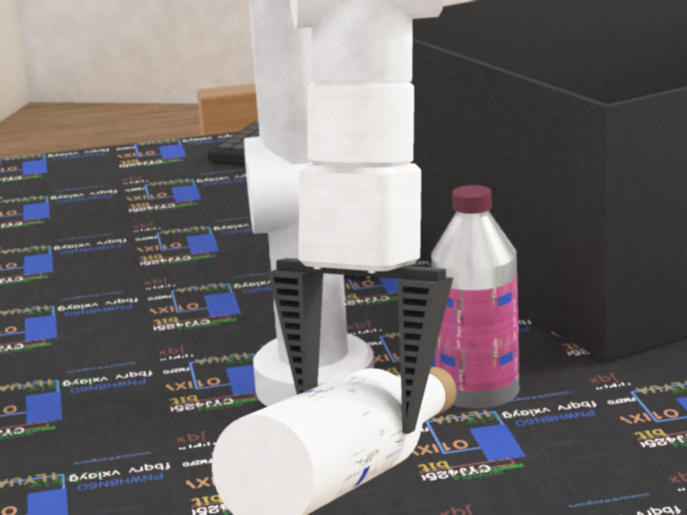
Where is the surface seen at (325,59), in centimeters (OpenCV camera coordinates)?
(-1.0, -11.0, 85.8)

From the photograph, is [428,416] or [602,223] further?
[602,223]

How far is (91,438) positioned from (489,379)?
0.32 meters

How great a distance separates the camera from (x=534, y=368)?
1.30 meters

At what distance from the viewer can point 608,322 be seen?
50.57 inches

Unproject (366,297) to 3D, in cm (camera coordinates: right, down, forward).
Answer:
(2.2, 3.8, 146.0)

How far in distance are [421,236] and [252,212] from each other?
1.236ft

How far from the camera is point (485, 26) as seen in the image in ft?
5.30

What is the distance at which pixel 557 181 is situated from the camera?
51.11 inches

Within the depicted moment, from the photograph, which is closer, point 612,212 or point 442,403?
point 442,403

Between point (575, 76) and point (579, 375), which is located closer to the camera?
point (579, 375)

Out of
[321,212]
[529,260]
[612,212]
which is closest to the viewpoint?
[321,212]

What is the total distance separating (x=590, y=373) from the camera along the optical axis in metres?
1.28

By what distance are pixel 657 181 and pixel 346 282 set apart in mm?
355

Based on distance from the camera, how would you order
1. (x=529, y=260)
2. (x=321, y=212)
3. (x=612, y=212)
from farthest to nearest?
(x=529, y=260) > (x=612, y=212) > (x=321, y=212)

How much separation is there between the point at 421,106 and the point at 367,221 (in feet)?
2.06

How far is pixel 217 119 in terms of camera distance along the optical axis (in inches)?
157.10

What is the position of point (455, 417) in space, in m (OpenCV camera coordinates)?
(0.088, 0.126, 1.224)

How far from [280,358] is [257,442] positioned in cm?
45.9

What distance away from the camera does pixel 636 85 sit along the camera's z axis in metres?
1.74

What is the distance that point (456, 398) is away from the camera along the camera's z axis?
1.24 metres

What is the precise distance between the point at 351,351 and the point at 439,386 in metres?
0.29

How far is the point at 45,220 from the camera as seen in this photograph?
1718 millimetres
